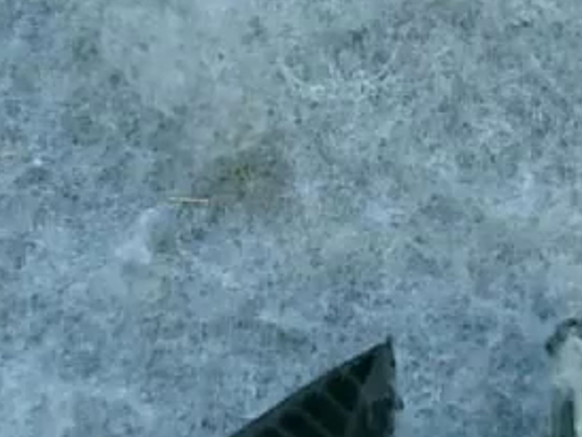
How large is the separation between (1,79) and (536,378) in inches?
3.70

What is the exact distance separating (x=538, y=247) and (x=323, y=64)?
4.1cm

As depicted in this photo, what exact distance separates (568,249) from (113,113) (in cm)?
7.1

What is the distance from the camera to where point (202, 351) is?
0.142 metres

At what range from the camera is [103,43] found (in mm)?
152

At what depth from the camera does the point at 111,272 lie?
0.486ft

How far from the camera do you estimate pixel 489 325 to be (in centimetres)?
12.9

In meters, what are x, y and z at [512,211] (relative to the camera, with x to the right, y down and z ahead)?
(0.030, -0.001, 0.129)

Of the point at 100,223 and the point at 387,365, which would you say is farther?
the point at 100,223

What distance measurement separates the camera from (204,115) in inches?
5.72

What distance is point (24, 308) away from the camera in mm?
152

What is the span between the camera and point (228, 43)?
145 mm

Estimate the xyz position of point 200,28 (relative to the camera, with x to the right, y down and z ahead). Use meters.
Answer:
(-0.013, -0.028, 0.147)

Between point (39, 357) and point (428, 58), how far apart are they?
0.073 metres

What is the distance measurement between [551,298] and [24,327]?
0.260 ft

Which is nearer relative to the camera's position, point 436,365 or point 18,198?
point 436,365

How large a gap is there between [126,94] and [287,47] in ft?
0.086

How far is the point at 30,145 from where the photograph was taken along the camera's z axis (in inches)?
6.09

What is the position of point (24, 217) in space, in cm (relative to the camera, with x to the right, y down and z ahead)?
(-4.0, 0.0, 15.4)

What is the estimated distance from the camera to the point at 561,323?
0.126 meters
